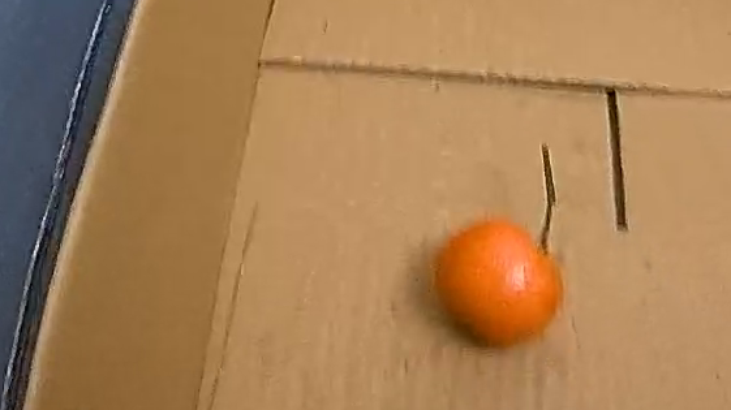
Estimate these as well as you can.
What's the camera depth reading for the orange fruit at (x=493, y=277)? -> 281mm
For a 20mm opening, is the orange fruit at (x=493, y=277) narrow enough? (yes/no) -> no
